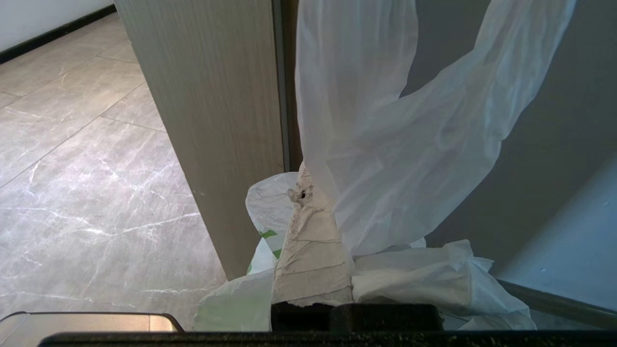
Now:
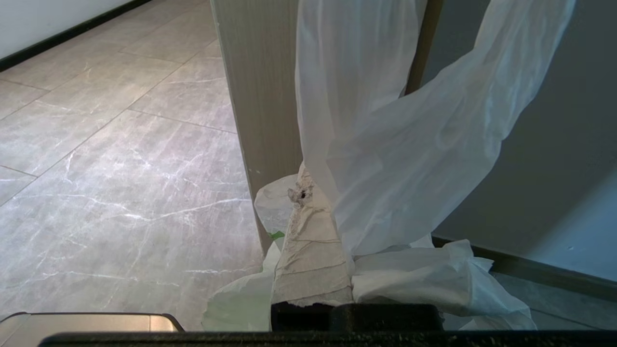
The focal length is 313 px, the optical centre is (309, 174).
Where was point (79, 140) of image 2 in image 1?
[46, 150]
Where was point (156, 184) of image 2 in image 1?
[122, 196]
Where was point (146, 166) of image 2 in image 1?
[113, 177]
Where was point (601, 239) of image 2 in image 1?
[575, 261]
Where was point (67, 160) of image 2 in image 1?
[31, 171]
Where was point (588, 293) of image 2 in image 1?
[564, 314]
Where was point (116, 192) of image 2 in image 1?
[79, 205]
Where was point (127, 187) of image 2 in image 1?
[92, 199]
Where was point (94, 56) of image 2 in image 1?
[71, 60]
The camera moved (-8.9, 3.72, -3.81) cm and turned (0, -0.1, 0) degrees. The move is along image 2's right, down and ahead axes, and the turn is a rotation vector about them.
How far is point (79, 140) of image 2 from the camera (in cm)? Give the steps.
In image 1: (46, 150)
Lens distortion: small
Without the rotation = (46, 150) rotated by (0, 0.1, 0) degrees = (47, 150)
Disparity in x = 47 - 79 = -32 px
Pixels from centre = 47 - 309 = -262 px
Depth = (focal length * move right - pixels from centre * move ahead) / disparity = (313 * (-8.9) - (-262) * (-3.81)) / (-32) = (-2785.7 - 998.22) / (-32) = -3783.92 / (-32) = 118.2 cm
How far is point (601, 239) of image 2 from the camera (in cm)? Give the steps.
In image 1: (575, 261)
Lens distortion: too large to triangulate
Depth: about 67.0 cm
